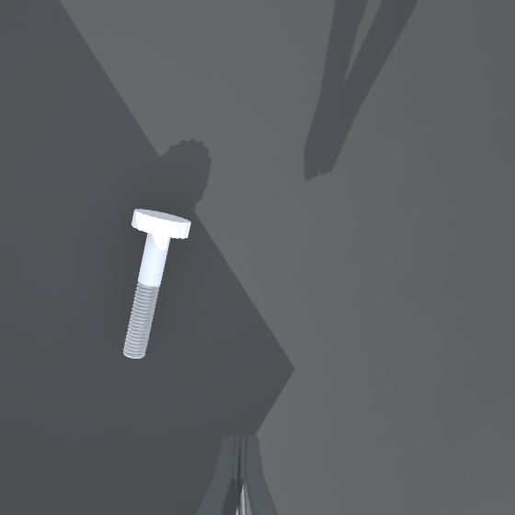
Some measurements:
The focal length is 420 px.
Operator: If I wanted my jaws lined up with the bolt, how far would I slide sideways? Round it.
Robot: left: 5cm
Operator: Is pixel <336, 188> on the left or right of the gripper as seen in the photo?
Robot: right
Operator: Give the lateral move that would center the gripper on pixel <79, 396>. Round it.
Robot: left: 9cm
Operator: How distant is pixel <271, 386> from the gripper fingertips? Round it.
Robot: 10cm
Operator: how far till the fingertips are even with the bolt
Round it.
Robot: 6cm
